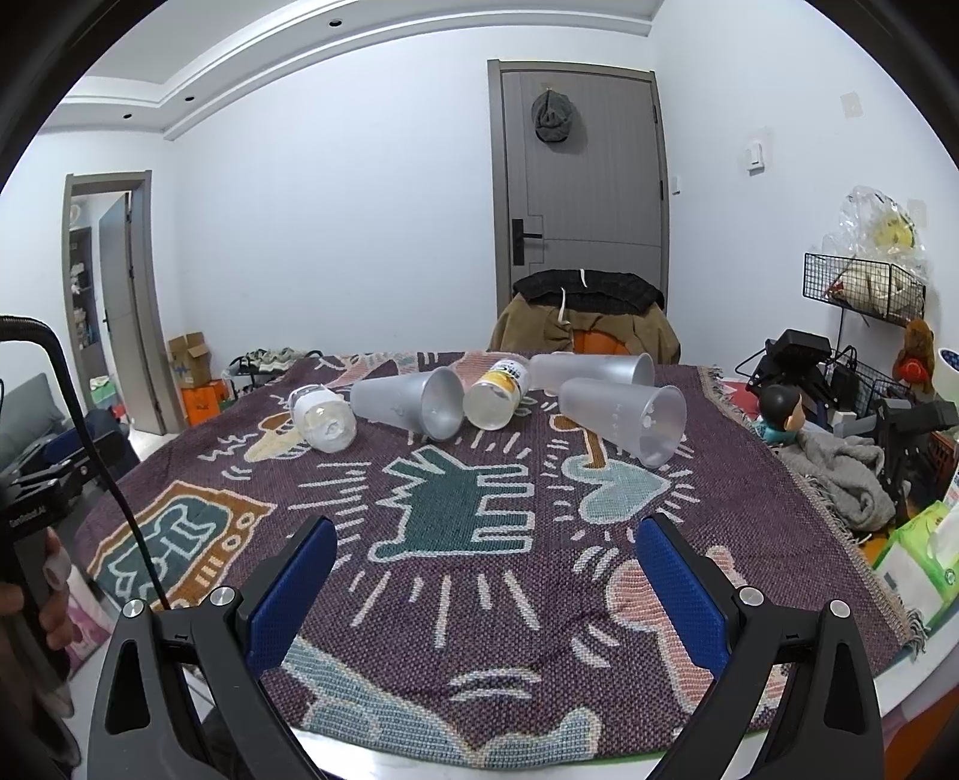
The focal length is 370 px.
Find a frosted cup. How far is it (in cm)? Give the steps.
Location: (411, 405)
Edge pixels: (403, 374), (413, 434)
Apparent size = √((413 − 403)² + (434 − 374)²) = 61 px
Real size ≈ 7.2 cm
Depth = focal length × real size / apparent size = 370 × 7.2 / 61 = 43.7 cm
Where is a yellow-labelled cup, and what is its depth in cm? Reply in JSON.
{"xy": [498, 396], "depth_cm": 44.3}
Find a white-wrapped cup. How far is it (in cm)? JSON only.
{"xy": [321, 417], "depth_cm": 39.8}
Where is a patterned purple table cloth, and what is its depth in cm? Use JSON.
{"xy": [480, 564], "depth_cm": 25.9}
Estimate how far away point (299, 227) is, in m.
1.71
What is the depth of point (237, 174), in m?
1.56
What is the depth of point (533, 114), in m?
1.37
